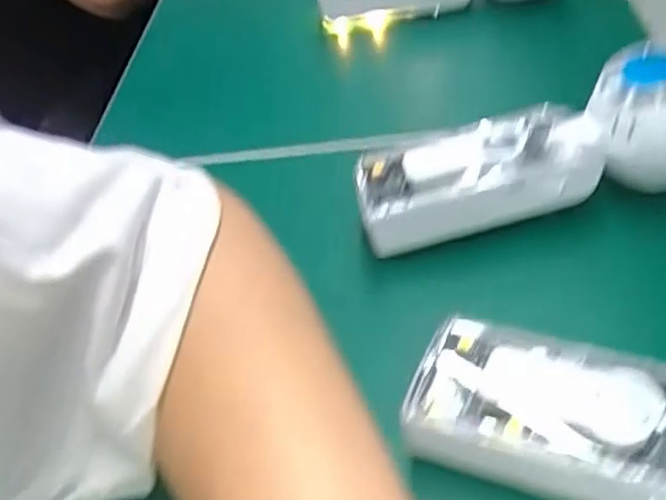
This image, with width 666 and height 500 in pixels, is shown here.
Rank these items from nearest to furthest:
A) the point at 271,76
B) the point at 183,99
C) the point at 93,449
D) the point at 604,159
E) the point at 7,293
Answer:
the point at 7,293, the point at 93,449, the point at 604,159, the point at 271,76, the point at 183,99

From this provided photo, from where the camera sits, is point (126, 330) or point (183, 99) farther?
point (183, 99)

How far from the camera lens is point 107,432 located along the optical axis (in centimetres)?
22.6

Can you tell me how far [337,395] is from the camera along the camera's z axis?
0.747 ft

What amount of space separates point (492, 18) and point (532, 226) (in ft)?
0.784

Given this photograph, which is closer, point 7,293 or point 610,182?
point 7,293

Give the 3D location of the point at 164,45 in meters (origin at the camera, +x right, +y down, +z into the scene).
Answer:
(-0.160, -0.197, 0.692)

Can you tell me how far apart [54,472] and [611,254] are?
0.255 m

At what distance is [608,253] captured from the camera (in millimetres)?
334

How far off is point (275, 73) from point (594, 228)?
37.6 centimetres

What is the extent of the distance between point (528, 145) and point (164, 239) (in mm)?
163

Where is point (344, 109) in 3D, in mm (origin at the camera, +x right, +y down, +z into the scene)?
(11, -124, 614)

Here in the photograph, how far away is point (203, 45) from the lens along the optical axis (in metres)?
0.667

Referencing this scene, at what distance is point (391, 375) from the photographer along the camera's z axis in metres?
0.349

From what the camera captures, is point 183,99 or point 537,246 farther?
point 183,99

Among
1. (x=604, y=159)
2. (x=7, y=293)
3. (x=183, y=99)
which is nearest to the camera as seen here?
(x=7, y=293)

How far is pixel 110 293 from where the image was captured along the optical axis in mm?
218

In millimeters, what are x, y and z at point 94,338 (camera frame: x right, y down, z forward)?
(-69, 26, 217)

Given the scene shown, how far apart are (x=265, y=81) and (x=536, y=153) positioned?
0.387 metres

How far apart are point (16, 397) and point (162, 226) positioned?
66 mm

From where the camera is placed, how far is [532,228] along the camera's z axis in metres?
0.313

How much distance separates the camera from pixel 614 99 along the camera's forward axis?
0.299 meters

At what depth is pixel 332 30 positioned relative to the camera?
489 mm
